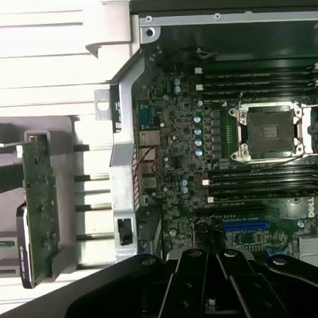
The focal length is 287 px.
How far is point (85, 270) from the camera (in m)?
0.38
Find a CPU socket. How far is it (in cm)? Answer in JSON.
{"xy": [274, 133], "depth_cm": 36.0}
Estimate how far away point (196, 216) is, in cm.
36.1
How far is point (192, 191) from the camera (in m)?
0.36
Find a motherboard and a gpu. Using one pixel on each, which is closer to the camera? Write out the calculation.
Motherboard: pixel (267, 188), depth ~ 36.3 cm
Gpu: pixel (39, 202), depth ~ 31.3 cm
Depths: 31.3 < 36.3
Answer: gpu
